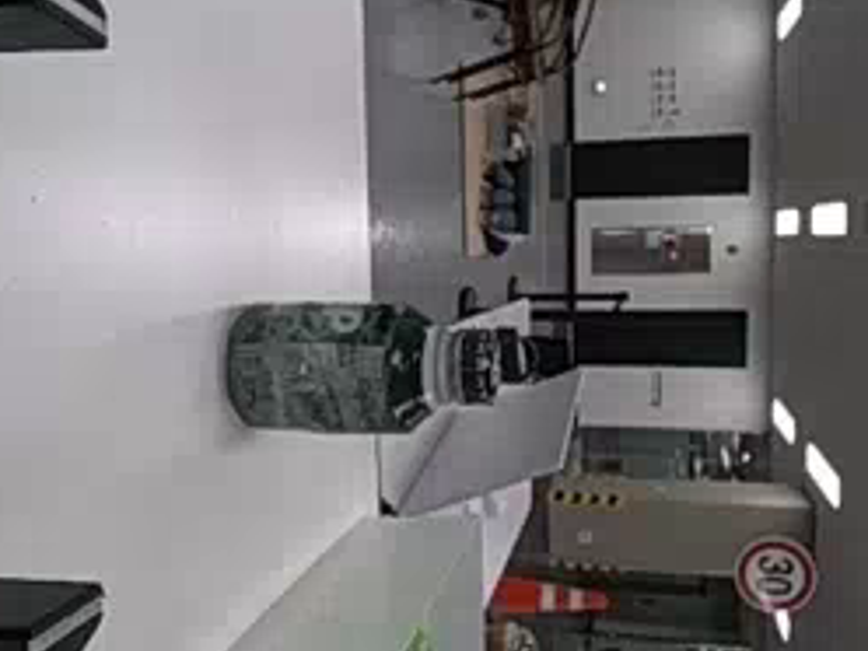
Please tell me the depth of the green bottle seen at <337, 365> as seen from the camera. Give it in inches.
14.2
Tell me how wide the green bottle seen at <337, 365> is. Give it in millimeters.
62
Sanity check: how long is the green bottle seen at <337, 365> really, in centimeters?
13.3
